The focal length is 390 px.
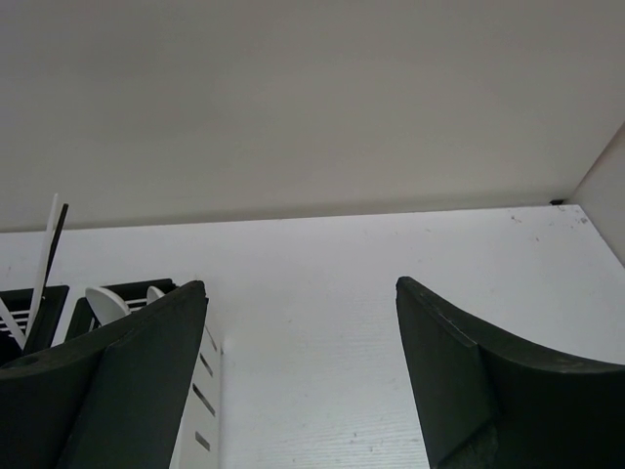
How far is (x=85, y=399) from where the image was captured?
0.235ft

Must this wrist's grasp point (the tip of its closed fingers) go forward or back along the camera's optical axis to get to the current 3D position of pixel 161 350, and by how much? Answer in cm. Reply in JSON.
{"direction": "back", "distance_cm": 4.3}

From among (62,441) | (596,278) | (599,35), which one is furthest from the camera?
(596,278)

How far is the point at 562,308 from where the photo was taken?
0.460 metres

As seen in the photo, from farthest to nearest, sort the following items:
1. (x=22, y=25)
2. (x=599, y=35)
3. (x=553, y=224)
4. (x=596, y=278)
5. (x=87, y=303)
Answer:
(x=553, y=224), (x=596, y=278), (x=599, y=35), (x=22, y=25), (x=87, y=303)

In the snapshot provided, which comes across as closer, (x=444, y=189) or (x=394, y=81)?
(x=394, y=81)

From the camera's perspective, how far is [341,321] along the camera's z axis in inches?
17.62

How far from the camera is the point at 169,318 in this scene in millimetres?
111

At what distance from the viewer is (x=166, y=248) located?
51.5 centimetres

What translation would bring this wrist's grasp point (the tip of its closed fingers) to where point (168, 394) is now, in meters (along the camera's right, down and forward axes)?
(-0.037, 0.026, -0.039)

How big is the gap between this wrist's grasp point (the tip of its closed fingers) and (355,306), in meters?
0.323

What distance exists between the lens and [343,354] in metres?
0.422

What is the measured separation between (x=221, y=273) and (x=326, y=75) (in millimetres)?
267

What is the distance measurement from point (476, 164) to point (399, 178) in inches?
4.10

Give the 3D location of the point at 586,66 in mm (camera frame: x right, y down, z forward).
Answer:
(302, -189, 423)

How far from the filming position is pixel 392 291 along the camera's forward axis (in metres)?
0.475

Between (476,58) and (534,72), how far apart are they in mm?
76

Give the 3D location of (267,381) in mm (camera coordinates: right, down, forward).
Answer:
(-49, 151, 403)

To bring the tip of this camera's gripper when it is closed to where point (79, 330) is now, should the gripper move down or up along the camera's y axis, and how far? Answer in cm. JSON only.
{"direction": "down", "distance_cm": 5.5}

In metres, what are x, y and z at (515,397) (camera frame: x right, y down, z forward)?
(0.032, 0.025, 0.061)

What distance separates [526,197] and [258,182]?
0.405 meters

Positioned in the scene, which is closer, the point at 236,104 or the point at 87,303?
the point at 87,303

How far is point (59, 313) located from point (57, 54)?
24.4cm

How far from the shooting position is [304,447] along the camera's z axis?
0.362 m

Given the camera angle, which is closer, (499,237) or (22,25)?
(22,25)

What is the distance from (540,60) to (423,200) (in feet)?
0.735

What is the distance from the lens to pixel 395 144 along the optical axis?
0.483 metres
